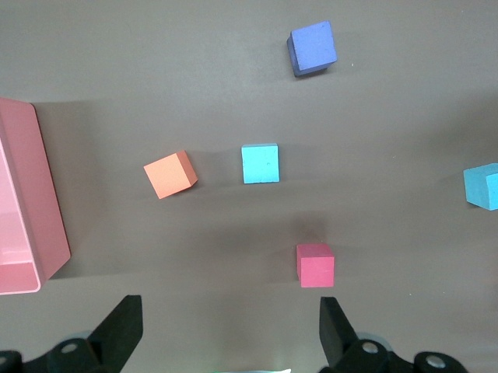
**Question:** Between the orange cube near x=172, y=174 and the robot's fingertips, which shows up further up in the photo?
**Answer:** the orange cube near x=172, y=174

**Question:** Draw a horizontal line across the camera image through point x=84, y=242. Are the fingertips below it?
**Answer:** yes

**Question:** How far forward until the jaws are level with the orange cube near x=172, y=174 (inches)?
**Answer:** approx. 13.2 in

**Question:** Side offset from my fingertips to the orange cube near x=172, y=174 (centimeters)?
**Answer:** left 12.0 cm

